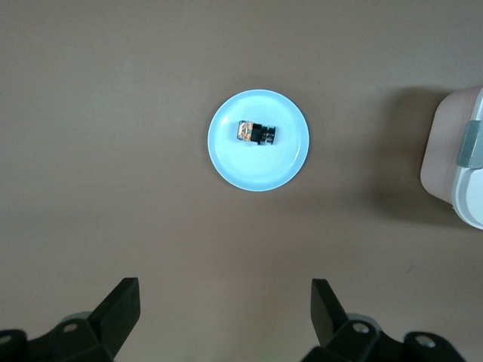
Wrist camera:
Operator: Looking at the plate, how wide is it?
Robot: about 18.7 cm
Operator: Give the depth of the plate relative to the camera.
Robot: about 56.0 cm
